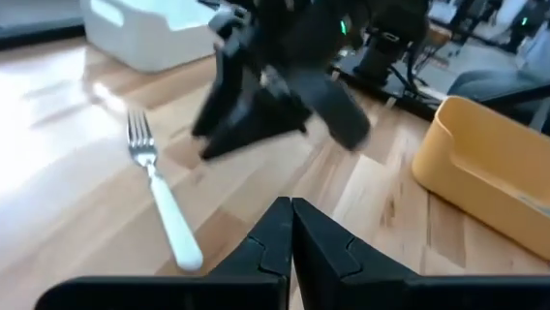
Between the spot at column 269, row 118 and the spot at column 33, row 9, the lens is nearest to the spot at column 269, row 118.
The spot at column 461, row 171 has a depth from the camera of 34 cm.
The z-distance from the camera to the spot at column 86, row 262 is 20 cm.
